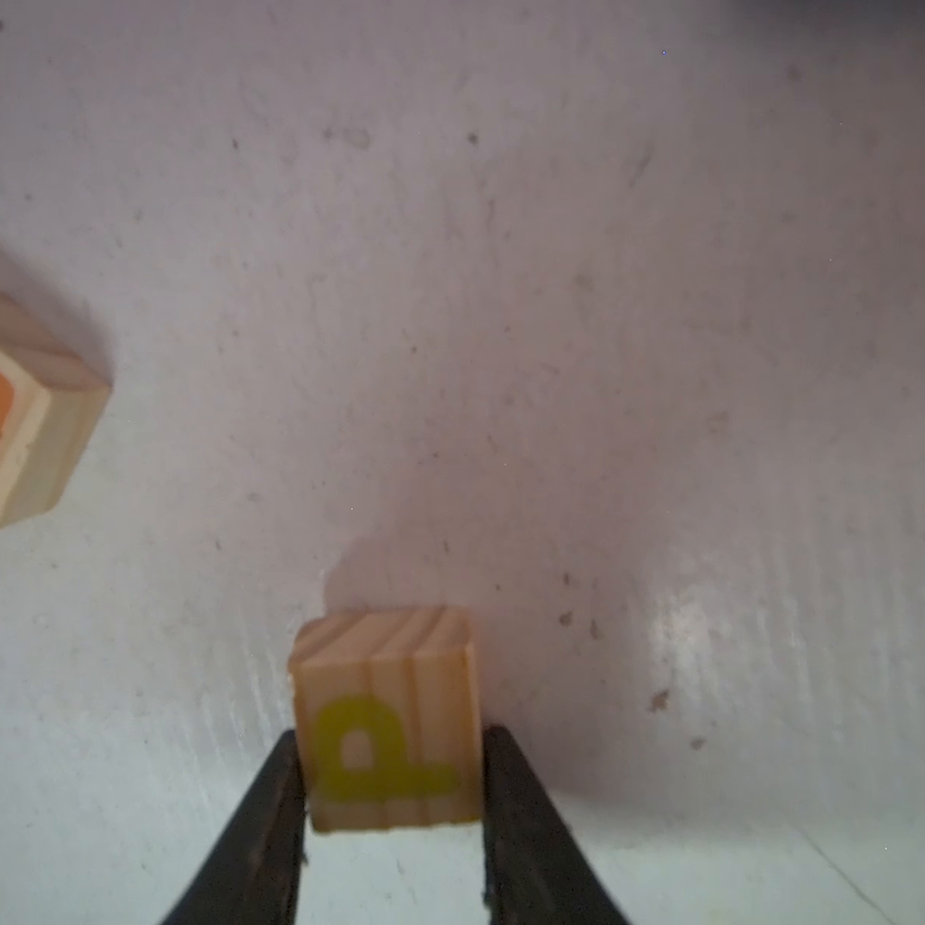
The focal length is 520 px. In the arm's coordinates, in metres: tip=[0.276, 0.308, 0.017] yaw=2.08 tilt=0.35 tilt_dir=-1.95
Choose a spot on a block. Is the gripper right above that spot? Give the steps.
Block: at (380, 669)
Going straight down, the gripper lands at: (404, 757)
Offset right in the picture ≈ -0.002 m
Offset up in the picture ≈ 0.024 m
Picture right, in the arm's axes = (cos(yaw), sin(yaw)) = (cos(2.08), sin(2.08)) = (-0.487, 0.873)
Picture up, in the arm's axes = (-sin(yaw), cos(yaw)) = (-0.873, -0.487)
Move = offset right · picture right + offset up · picture up = -0.002 · (-0.487, 0.873) + 0.024 · (-0.873, -0.487) = (-0.020, -0.013) m
Goal = tip + move = (0.276, 0.308) + (-0.020, -0.013) = (0.256, 0.295) m
Distance to move = √((-0.020)² + (-0.013)²) = 0.024 m
Lined up (within 0.02 m)? 0.024 ≥ 0.02, so no
